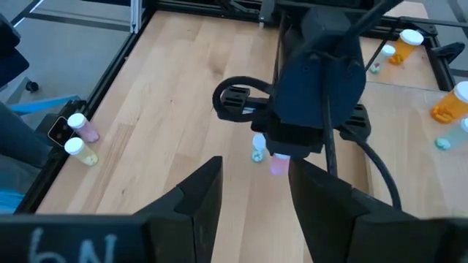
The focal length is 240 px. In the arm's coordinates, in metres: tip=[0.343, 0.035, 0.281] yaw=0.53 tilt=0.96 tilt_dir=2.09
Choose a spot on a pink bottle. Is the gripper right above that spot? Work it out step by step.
Pink bottle: pixel (78, 123)
Where the gripper would land: (238, 251)
Error right in the picture ~ -0.265 m
Error up in the picture ~ 0.180 m
Picture right, in the arm's axes = (cos(yaw), sin(yaw)) = (cos(0.53), sin(0.53)) = (0.863, 0.506)
Picture up, in the arm's axes = (-sin(yaw), cos(yaw)) = (-0.506, 0.863)
Move = error right * picture right + error up * picture up = -0.265 * (0.863, 0.506) + 0.180 * (-0.506, 0.863) = (-0.320, 0.021) m
Goal = tip + move = (0.343, 0.035) + (-0.320, 0.021) = (0.023, 0.056) m
Length of the move = sqrt((-0.320)**2 + 0.021**2) = 0.321 m
Lined up (within 0.02 m)? 0.321 >= 0.02, so no
